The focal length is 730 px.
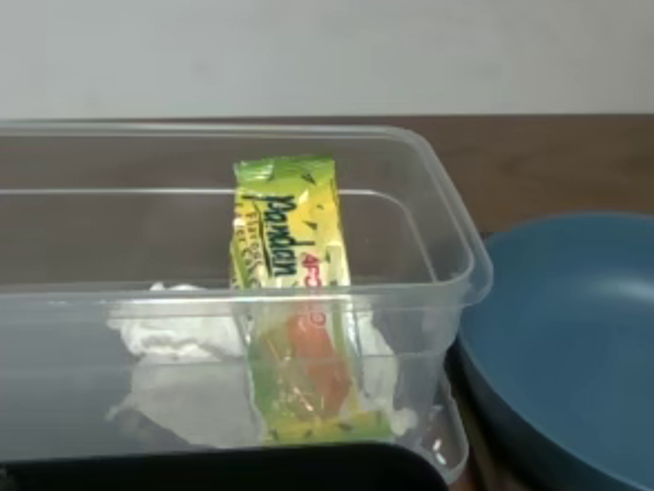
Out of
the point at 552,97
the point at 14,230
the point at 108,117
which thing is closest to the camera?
the point at 14,230

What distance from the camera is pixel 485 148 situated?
1.916 ft

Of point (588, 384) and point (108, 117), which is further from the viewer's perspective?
point (108, 117)

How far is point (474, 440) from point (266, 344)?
0.385ft

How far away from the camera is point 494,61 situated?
61.7 centimetres

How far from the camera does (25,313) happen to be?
0.222 m

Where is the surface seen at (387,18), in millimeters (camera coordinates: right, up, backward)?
(49, 183, -583)

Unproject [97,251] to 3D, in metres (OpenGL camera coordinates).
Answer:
(-0.115, -0.003, -0.365)

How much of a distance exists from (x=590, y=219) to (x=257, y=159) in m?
0.185

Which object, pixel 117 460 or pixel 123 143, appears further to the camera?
pixel 123 143

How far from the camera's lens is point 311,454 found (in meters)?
0.255

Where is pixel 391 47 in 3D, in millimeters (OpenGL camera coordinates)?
(53, 163, -597)

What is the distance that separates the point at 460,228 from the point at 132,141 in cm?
15.7

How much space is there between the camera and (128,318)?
230mm

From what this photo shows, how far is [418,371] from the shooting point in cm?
27.0

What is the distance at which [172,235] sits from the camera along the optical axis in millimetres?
363

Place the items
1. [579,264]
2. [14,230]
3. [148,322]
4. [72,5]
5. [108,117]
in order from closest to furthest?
[148,322] < [14,230] < [579,264] < [72,5] < [108,117]

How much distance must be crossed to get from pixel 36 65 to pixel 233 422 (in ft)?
1.306

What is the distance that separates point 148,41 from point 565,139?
34.9 cm

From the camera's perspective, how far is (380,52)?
0.597m

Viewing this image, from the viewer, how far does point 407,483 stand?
10.13 inches

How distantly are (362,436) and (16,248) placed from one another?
0.195 metres

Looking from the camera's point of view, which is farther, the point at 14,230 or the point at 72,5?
the point at 72,5
